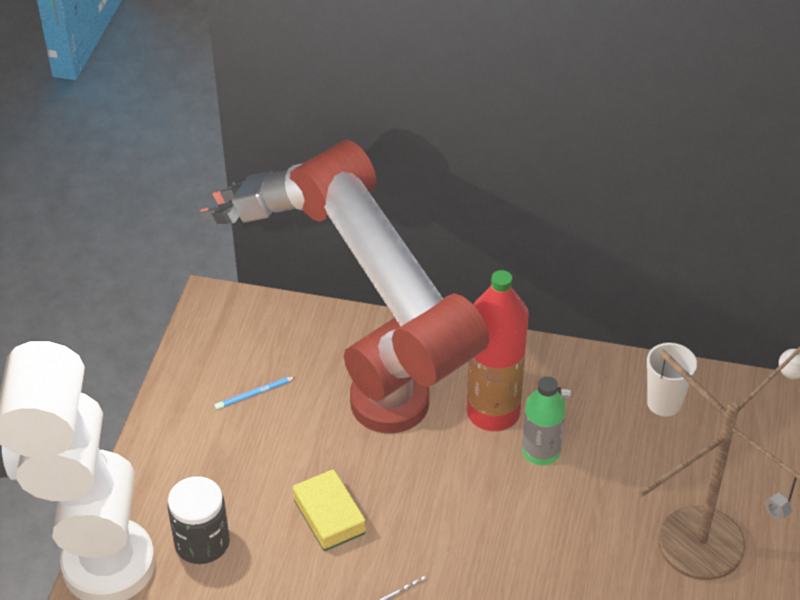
[request] What is the Euclidean distance between the jar located at 198,520 and the spot at 141,534?
[reply] 0.13 m
[request] Camera distance of the sponge located at 329,510?
[reply] 2.41 m
[request] Judging from the image, how far is the bottle located at 499,358 from the sponge located at 329,510?
[reply] 0.35 m
[request] Please report the distance between the lens and the bottle located at 499,358.
[reply] 2.44 m
